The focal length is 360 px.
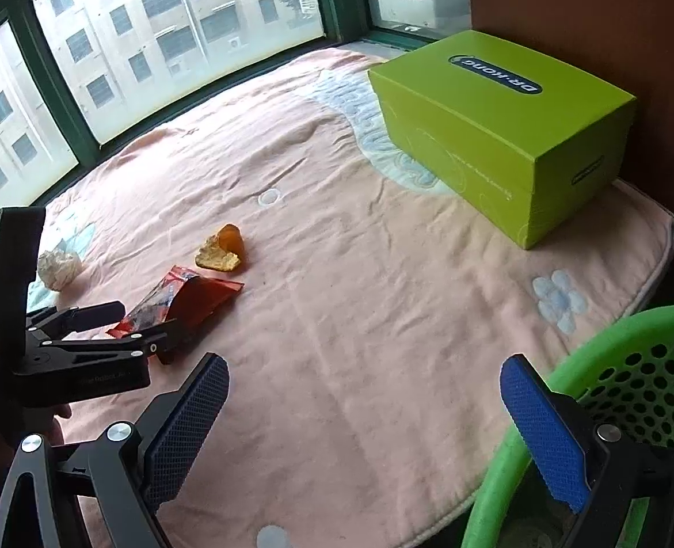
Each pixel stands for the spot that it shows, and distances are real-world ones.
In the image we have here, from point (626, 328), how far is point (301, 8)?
0.813m

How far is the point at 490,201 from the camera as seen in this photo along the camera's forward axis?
0.245 metres

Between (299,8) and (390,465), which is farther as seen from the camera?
(299,8)

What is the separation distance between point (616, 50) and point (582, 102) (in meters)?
0.090

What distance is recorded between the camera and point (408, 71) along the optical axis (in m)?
0.275

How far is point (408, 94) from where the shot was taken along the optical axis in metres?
0.261

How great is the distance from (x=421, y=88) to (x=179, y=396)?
270mm

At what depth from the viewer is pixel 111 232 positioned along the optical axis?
0.395 m

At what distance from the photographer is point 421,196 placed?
299mm

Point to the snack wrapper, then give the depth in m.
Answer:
(183, 299), 0.251 m

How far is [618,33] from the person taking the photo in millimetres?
170

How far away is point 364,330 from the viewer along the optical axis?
0.759 feet

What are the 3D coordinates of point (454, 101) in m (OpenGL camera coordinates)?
(0.084, 0.125, -0.226)

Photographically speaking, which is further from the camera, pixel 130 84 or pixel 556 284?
pixel 130 84

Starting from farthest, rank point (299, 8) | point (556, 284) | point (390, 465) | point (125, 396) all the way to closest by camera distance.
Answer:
point (299, 8)
point (125, 396)
point (556, 284)
point (390, 465)

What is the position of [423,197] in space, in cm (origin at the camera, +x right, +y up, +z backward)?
(7.5, 6.7, -29.7)

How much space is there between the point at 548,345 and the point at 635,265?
0.349 feet

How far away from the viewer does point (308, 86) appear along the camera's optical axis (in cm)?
52.3
